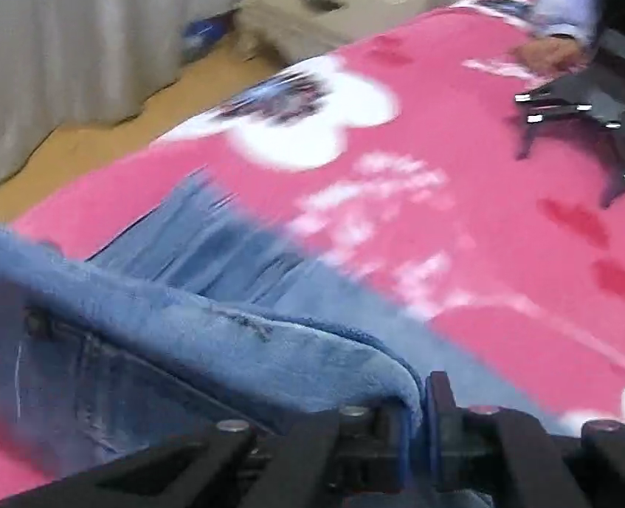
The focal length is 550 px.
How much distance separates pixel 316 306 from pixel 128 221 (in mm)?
155

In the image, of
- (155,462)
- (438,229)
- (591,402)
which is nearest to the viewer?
(155,462)

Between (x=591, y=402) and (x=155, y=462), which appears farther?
(x=591, y=402)

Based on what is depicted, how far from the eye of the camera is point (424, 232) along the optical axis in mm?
425

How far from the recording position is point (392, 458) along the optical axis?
0.09 metres

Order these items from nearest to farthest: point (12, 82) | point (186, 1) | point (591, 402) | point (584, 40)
point (591, 402)
point (584, 40)
point (12, 82)
point (186, 1)

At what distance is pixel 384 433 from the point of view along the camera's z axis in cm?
10.0

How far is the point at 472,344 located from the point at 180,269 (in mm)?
199

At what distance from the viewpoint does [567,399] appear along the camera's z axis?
325 mm

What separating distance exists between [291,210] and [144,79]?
101.1 cm

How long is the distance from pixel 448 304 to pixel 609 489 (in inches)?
12.23

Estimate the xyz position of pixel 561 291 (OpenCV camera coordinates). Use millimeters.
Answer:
(197, 30, 403)

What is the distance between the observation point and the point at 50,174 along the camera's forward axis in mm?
1105

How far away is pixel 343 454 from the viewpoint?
0.09 meters

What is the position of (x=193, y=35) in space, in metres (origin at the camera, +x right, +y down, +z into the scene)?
(-0.335, -0.572, 1.361)

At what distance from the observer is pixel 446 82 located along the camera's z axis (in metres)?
0.61

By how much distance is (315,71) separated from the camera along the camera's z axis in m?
0.58

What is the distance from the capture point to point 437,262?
403mm

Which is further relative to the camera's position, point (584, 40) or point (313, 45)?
point (313, 45)

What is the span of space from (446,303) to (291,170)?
0.559 ft

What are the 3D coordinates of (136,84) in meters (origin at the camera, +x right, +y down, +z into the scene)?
(-0.439, -0.400, 1.237)

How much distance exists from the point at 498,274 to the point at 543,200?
0.416ft

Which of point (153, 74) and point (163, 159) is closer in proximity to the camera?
point (163, 159)
